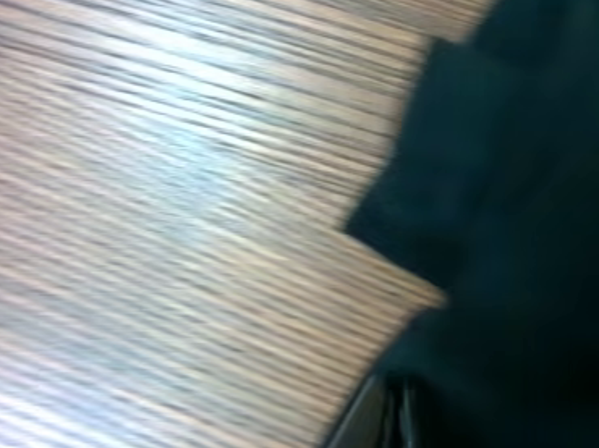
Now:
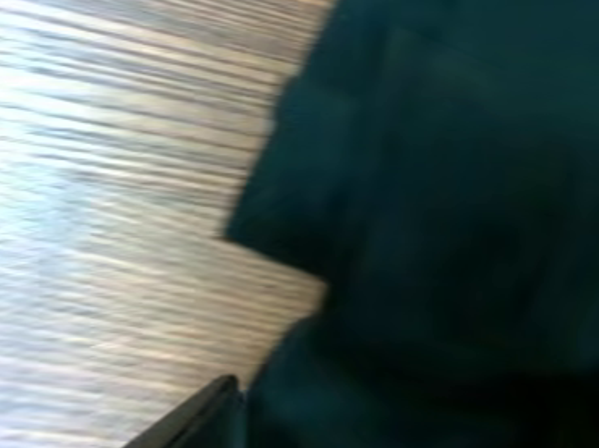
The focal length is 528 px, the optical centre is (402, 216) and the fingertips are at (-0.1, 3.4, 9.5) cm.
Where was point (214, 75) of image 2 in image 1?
[365, 51]
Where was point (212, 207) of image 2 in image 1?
[340, 195]
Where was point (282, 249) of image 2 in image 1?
[407, 253]
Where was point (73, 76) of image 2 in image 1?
[228, 44]
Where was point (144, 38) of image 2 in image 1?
[299, 8]
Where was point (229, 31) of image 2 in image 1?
[385, 4]
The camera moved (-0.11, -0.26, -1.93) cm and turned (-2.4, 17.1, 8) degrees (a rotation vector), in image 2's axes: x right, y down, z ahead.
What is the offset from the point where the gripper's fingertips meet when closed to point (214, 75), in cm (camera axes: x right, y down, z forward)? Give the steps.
Same point in image 1: (365, 51)
Lens distortion: small
With the camera's turn undone = (365, 51) rotated by (2.4, -17.1, -8) degrees = (169, 32)
Disparity in x = 169 - 214 = -45 px
Pixels from centre = 169 - 402 = -233 px
Depth = (focal length * move right - pixels from centre * move ahead) / disparity = (528 * (-0.11) - (-233) * (-1.93)) / (-45) = (-58.08 - 449.69) / (-45) = -507.77 / (-45) = 11.3 cm
Right of the camera = (x - centre x) * depth / focal length = (214 - 402) * 11.3 / 528 = -4.0 cm
Down from the camera = (y - centre y) * depth / focal length = (75 - 216) * 11.3 / 528 = -3.0 cm
Offset = (right, down, depth) - fingertips = (-4.0, -3.0, 11.3) - (-0.1, 3.4, 9.5) = (-3.9, -6.4, 1.8) cm
Would the fingertips close on that exact spot? no
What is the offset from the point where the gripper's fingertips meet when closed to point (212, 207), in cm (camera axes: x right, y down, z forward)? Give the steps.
Same point in image 1: (340, 195)
Lens distortion: small
With the camera's turn undone = (340, 195) rotated by (2.4, -17.1, -8) degrees = (165, 191)
Disparity in x = 165 - 212 = -47 px
Pixels from centre = 165 - 402 = -237 px
Depth = (focal length * move right - pixels from centre * move ahead) / disparity = (528 * (-0.11) - (-237) * (-1.93)) / (-47) = (-58.08 - 457.41) / (-47) = -515.49 / (-47) = 11.0 cm
Right of the camera = (x - centre x) * depth / focal length = (212 - 402) * 11.0 / 528 = -4.0 cm
Down from the camera = (y - centre y) * depth / focal length = (207 - 216) * 11.0 / 528 = -0.2 cm
Offset = (right, down, depth) - fingertips = (-4.0, -0.2, 11.0) - (-0.1, 3.4, 9.5) = (-3.9, -3.6, 1.5) cm
Would the fingertips close on that exact spot? no
